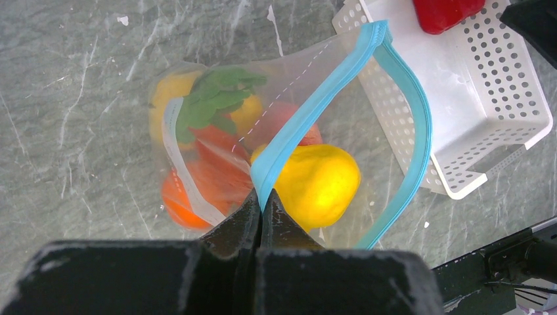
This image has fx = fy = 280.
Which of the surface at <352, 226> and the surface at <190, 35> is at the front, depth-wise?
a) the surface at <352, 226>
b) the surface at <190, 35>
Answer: b
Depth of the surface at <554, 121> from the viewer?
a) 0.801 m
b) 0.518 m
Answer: b
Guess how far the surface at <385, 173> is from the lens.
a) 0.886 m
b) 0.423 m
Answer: b
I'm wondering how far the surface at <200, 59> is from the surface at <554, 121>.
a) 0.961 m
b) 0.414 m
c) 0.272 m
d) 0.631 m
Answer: d
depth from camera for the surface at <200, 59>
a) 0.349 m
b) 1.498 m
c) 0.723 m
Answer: a
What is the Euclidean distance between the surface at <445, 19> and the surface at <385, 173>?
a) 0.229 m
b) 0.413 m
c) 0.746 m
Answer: a
